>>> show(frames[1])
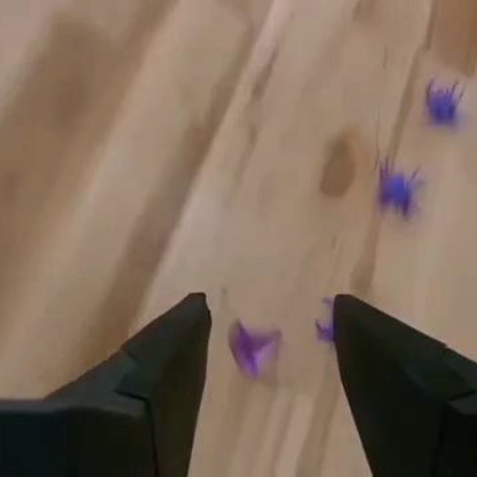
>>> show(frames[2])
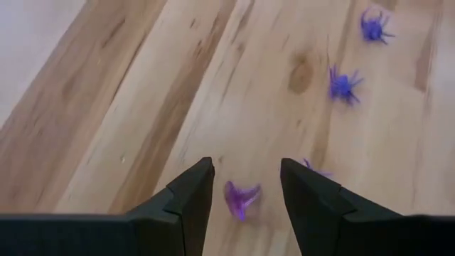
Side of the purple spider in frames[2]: right.
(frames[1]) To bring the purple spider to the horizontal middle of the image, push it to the left.
